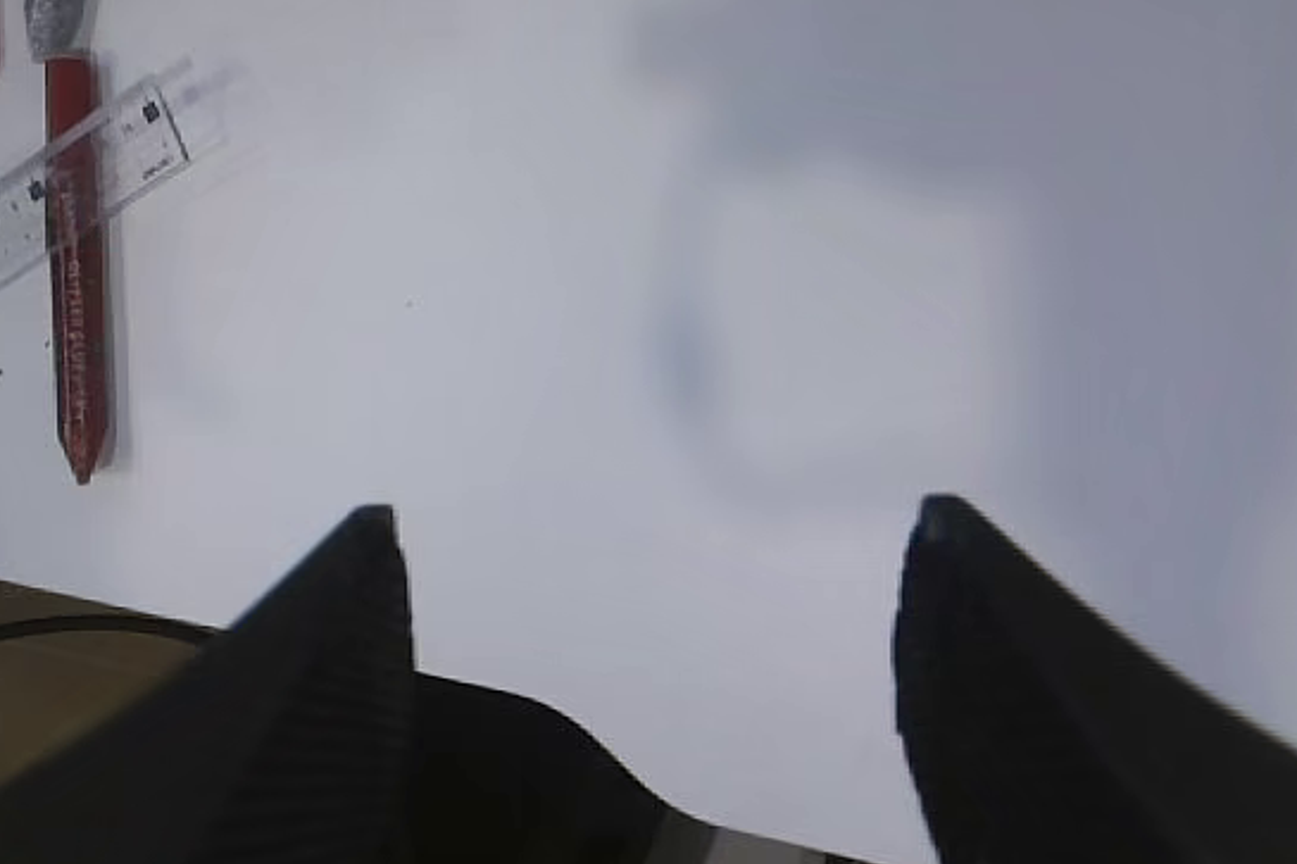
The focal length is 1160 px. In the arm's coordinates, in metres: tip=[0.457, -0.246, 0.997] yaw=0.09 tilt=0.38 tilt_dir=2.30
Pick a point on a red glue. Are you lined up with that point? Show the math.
Red glue: at (74, 258)
Going straight down, the gripper lands at: (806, 292)
Offset right in the image ≈ -0.221 m
Offset up in the image ≈ 0.005 m
Image right, in the arm's axes = (cos(yaw), sin(yaw)) = (cos(0.09), sin(0.09)) = (0.996, 0.090)
Image up, in the arm's axes = (-sin(yaw), cos(yaw)) = (-0.090, 0.996)
Move = offset right × image right + offset up × image up = -0.221 × (0.996, 0.090) + 0.005 × (-0.090, 0.996) = (-0.221, -0.015) m
Target = tip + move = (0.457, -0.246) + (-0.221, -0.015) = (0.236, -0.261) m
Length of the move = √((-0.221)² + (-0.015)²) = 0.222 m
Lined up (within 0.02 m)? 0.222 ≥ 0.02, so no
